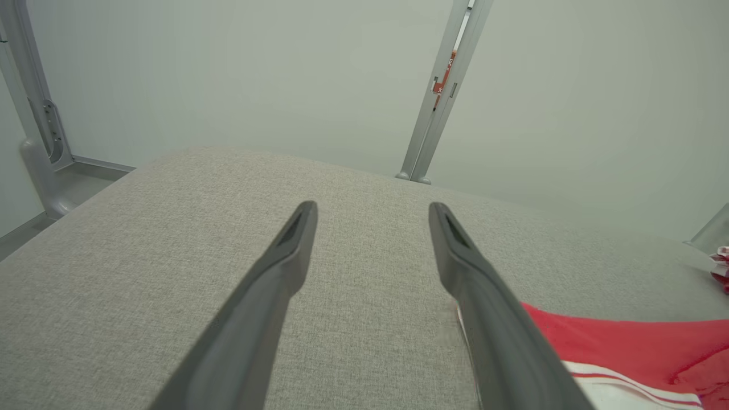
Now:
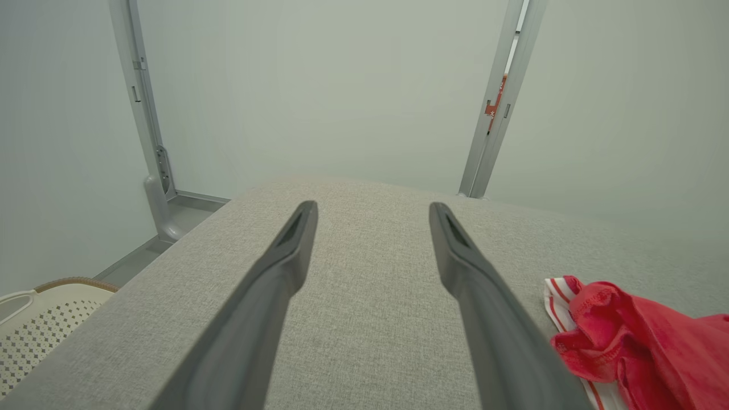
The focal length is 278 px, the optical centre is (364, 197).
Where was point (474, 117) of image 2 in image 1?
[420, 93]
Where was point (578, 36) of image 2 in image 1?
[528, 18]
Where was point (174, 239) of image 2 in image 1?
[63, 215]
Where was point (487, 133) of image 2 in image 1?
[433, 111]
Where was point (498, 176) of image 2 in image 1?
[439, 156]
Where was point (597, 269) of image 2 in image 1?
[526, 263]
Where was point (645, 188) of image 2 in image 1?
[570, 175]
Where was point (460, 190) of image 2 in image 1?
[402, 169]
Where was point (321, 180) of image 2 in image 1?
[242, 155]
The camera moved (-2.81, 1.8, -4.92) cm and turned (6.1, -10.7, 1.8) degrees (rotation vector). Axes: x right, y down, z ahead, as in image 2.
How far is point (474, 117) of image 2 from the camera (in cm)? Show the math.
Same point in image 1: (420, 93)
Lens distortion: small
Corrected for the turn = (420, 93) rotated by (-6.1, 10.7, -1.8) degrees = (471, 118)
Shift in x = 471 - 474 = -3 px, too small to triangulate
Depth by eye ~ 72.6 cm
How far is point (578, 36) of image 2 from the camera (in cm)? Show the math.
Same point in image 1: (528, 18)
Lens distortion: too large to triangulate
Depth by eye ~ 60.4 cm
